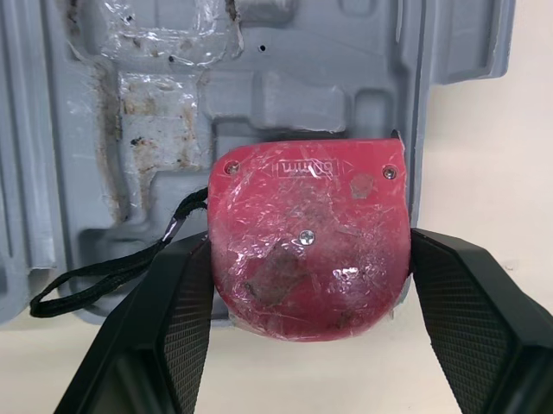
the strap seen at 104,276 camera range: 4.4 inches
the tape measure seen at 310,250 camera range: 3.6 inches
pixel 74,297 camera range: 4.2 inches
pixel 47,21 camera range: 4.0 inches
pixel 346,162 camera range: 3.8 inches
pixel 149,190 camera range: 4.7 inches
